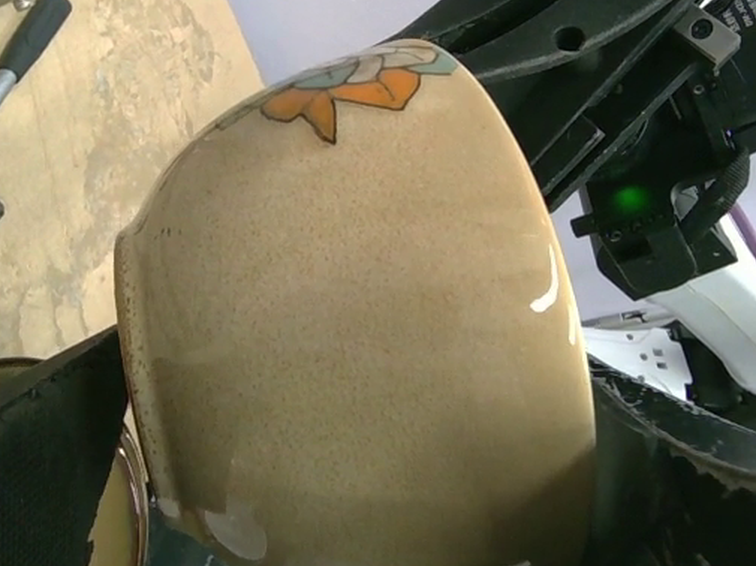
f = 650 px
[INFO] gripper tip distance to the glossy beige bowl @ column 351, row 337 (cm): 6.1
